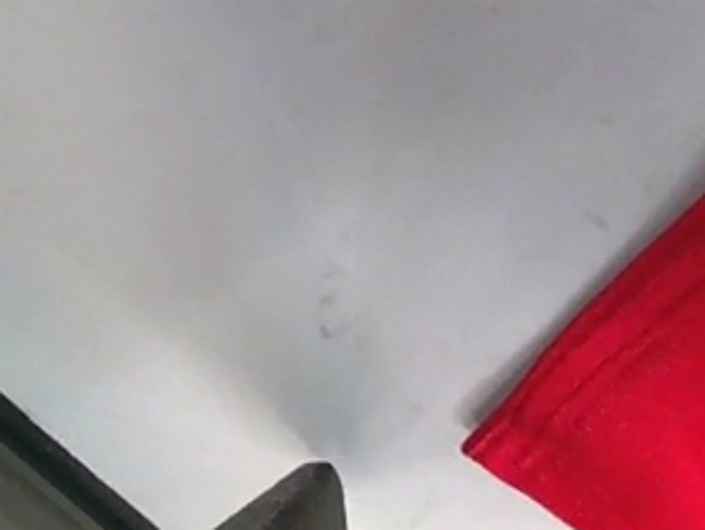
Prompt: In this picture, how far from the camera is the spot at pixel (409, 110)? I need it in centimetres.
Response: 13.1 cm

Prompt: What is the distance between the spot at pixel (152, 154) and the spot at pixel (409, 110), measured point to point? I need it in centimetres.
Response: 3.2 cm

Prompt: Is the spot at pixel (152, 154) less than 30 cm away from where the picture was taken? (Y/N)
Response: Y

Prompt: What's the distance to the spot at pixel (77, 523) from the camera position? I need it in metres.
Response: 0.171 m

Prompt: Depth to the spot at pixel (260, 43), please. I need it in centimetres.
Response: 13.0 cm

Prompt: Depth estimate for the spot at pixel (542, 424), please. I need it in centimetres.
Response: 15.0 cm

